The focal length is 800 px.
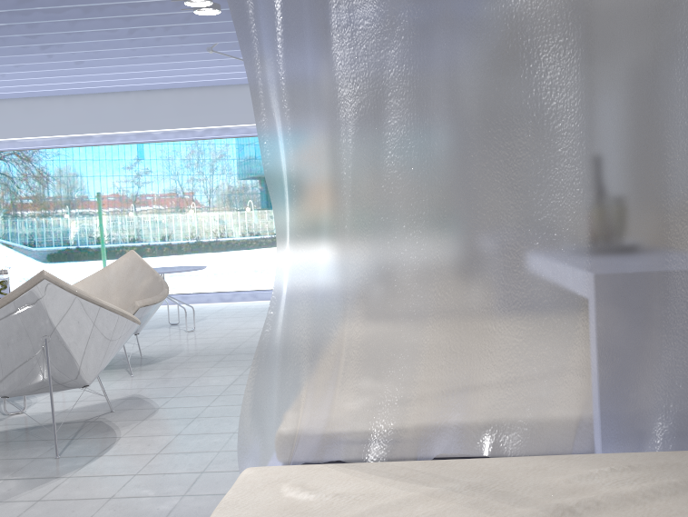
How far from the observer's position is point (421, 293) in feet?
5.79

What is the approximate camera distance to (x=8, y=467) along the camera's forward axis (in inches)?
126

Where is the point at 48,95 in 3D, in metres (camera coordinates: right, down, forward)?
(-3.35, -1.84, 9.22)

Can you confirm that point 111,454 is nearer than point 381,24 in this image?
No

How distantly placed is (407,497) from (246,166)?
31.9 feet

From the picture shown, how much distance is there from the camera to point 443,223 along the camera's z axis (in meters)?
1.76

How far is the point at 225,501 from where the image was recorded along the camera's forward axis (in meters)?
1.49

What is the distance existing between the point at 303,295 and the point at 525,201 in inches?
21.1

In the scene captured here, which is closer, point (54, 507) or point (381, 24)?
point (381, 24)

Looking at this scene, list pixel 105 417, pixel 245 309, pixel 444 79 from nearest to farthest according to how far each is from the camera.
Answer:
pixel 444 79
pixel 105 417
pixel 245 309

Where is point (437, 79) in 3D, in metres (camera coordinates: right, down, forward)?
(0.20, -0.39, 1.74)

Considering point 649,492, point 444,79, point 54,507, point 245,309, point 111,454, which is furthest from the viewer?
point 245,309

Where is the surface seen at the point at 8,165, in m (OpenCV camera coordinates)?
(-4.59, -1.27, 11.16)

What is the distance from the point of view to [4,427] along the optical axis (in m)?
3.87

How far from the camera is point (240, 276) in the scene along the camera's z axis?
1098cm

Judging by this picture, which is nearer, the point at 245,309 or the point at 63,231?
the point at 245,309

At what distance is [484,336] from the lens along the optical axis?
1.80 m

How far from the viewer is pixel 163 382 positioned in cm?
476

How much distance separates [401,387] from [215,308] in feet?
23.3

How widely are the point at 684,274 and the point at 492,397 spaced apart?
51cm

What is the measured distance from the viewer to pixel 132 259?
5.63m

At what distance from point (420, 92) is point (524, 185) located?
308 mm

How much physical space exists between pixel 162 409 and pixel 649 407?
9.19ft
